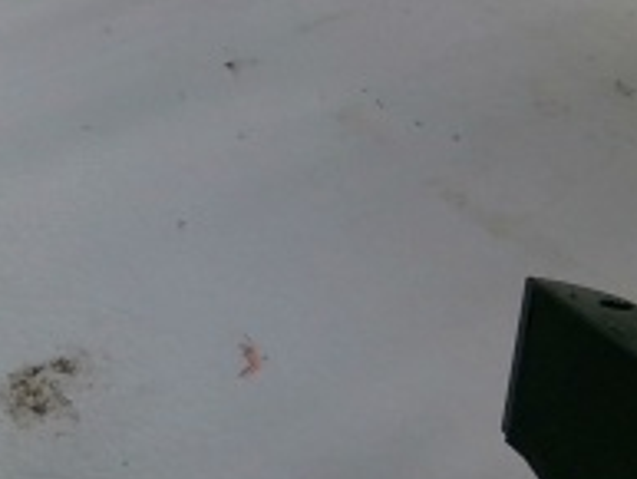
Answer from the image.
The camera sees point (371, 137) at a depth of 27 centimeters.
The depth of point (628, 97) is 31 centimeters.
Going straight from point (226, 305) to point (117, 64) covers 14 centimeters.
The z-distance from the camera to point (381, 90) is 30 centimeters.
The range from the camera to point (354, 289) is 22 centimeters.
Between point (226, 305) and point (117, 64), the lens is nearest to point (226, 305).
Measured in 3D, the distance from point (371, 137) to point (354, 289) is 8 centimeters.
